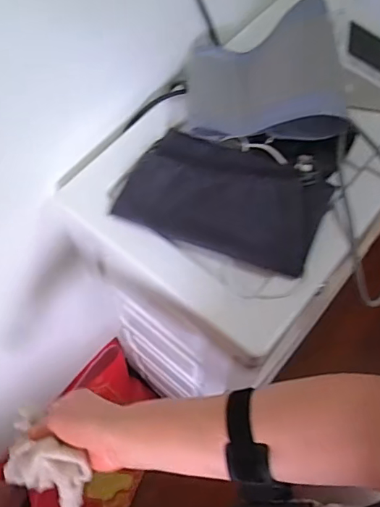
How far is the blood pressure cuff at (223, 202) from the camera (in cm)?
55.5
